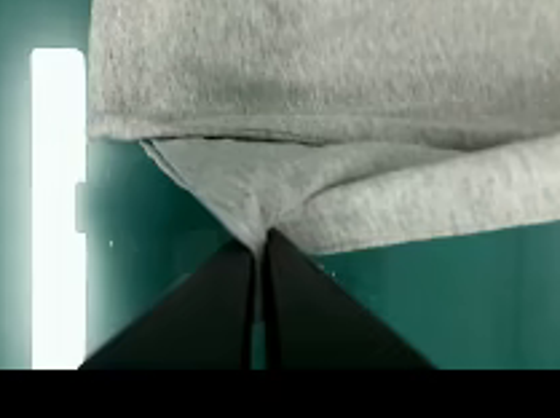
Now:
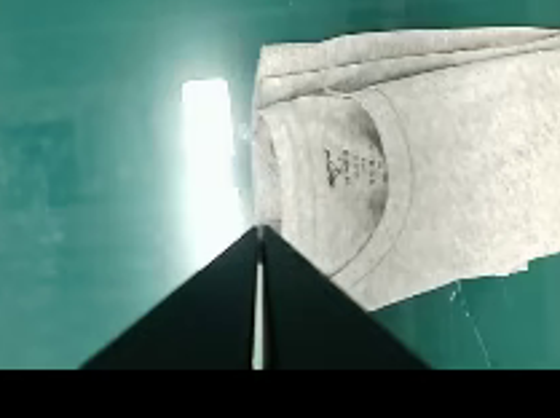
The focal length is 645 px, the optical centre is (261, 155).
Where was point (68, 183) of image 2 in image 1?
out of view
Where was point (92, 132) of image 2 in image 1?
out of view
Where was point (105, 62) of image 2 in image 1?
out of view
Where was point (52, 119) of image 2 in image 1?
out of view
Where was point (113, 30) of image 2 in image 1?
out of view
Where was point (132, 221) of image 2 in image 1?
out of view
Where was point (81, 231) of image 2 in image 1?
out of view
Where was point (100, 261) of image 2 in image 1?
out of view
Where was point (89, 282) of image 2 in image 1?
out of view
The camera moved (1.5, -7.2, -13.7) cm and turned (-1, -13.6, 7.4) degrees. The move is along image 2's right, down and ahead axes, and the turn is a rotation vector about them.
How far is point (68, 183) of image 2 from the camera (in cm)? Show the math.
In image 1: out of view, so can't triangulate
Estimated depth ≈ 43.5 cm
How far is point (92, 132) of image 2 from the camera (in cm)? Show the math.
In image 1: out of view, so can't triangulate
Estimated depth ≈ 43.3 cm
